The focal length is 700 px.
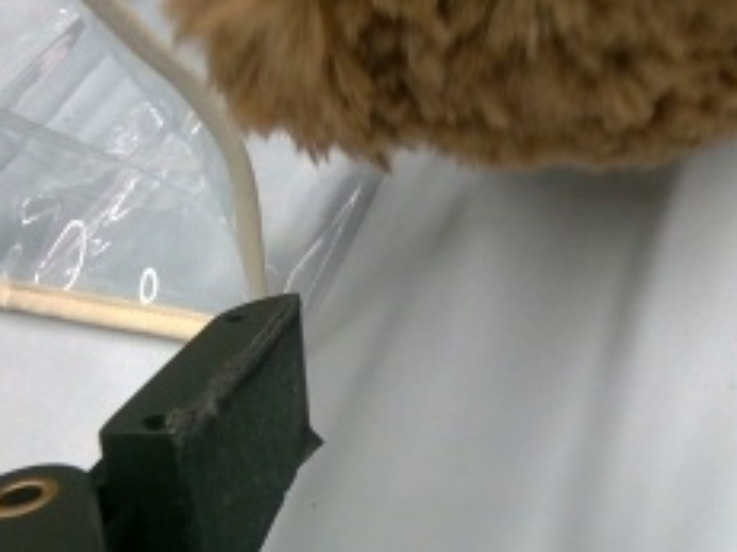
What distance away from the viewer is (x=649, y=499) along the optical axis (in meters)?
0.193

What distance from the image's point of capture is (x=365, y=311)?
0.836 ft

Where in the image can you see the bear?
(579,17)

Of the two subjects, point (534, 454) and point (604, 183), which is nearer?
point (534, 454)

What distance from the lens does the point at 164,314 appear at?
27.0 centimetres

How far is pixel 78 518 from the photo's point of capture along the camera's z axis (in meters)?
0.061

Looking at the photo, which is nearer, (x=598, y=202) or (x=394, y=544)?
(x=394, y=544)

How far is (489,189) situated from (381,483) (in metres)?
0.127

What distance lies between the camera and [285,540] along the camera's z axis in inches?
8.23

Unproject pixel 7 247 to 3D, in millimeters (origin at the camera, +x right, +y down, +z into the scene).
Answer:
(-142, -11, 306)

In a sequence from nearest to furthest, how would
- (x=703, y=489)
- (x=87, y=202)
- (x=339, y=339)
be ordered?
(x=703, y=489) → (x=339, y=339) → (x=87, y=202)

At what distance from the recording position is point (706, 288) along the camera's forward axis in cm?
23.2

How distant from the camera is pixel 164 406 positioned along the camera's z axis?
6.9cm

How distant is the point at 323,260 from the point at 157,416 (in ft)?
0.678

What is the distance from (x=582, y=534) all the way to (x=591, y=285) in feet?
0.296

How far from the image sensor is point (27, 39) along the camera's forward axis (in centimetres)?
40.5

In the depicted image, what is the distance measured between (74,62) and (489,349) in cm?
27.5

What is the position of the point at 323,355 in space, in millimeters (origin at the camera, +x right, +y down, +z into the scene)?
(-14, 28, 247)
